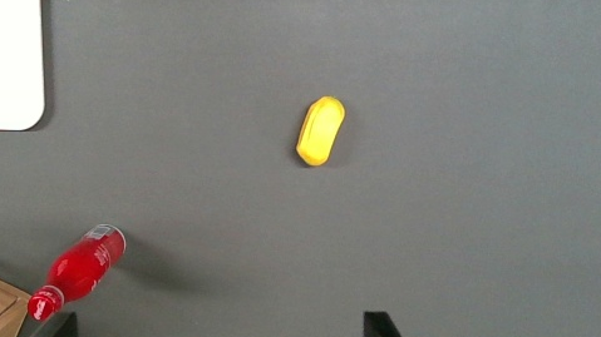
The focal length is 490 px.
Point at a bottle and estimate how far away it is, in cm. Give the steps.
Location: (79, 268)
Endpoints: (59, 257), (92, 290)
Apparent size = sqrt((92 - 59)**2 + (290 - 257)**2) = 47 px
Real size ~ 5.0 cm
Depth = focal length * real size / apparent size = 490 * 5.0 / 47 = 52.1 cm
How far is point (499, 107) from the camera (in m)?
0.594
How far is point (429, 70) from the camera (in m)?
0.589
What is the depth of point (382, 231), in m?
0.620
